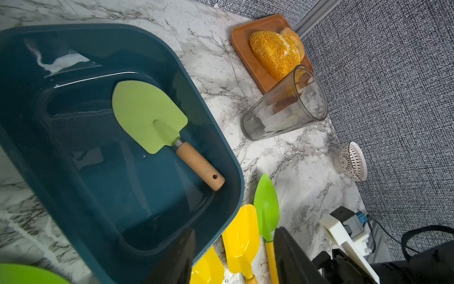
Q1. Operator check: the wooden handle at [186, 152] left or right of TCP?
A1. The answer is left.

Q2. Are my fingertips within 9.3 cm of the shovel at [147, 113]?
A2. nope

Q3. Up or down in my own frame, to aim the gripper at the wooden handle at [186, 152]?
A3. The gripper should go down.

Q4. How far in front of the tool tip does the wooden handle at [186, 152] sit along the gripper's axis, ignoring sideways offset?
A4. 0.130 m more.

